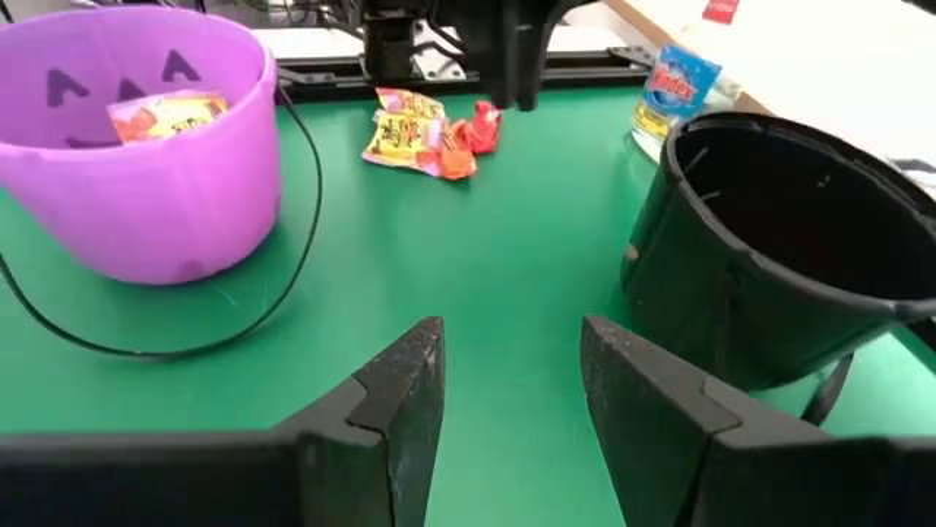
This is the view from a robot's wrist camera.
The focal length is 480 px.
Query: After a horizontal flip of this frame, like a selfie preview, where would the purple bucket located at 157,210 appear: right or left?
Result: Right.
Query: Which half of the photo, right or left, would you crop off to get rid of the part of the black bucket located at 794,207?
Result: Right.
